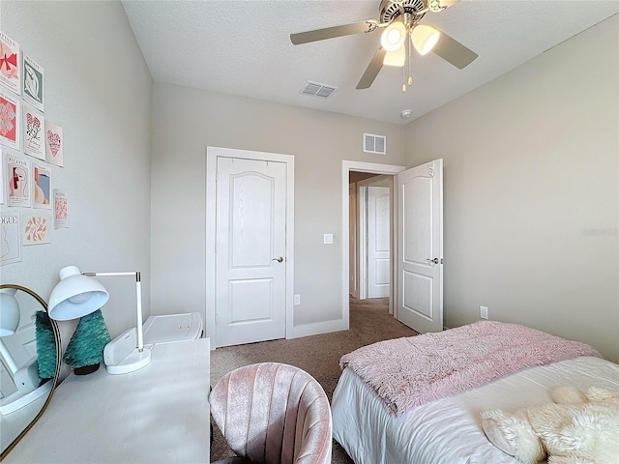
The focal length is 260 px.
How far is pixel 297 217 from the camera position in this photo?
298cm

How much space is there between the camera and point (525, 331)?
1692mm

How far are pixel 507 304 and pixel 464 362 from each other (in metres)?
1.47

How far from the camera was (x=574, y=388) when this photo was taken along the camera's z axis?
3.50ft

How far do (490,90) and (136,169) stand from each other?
3.23 m

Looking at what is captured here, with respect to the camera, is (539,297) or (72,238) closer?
(72,238)

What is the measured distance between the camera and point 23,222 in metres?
0.76

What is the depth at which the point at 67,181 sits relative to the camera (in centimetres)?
100

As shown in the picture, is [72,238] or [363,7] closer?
[72,238]

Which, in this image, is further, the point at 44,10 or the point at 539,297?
the point at 539,297

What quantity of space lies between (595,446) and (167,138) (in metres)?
3.23

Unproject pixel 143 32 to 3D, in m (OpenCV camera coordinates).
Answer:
(-1.21, -1.45, 1.86)

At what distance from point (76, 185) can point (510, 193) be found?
10.1ft

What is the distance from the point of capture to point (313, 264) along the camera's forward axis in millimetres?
3064

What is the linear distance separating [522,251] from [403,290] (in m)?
1.43

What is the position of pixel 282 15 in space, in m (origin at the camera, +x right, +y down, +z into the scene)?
(-0.18, -1.45, 1.71)

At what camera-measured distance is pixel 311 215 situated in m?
3.04

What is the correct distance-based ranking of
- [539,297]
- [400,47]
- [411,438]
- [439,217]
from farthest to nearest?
[439,217], [539,297], [400,47], [411,438]

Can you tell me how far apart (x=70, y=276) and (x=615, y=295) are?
9.66 feet

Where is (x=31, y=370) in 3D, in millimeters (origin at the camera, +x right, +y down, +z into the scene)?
(-797, 398, 732)

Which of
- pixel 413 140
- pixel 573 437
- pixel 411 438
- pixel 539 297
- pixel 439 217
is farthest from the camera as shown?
pixel 413 140

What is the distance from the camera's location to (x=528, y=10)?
5.44ft

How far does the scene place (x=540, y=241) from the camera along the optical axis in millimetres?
2107
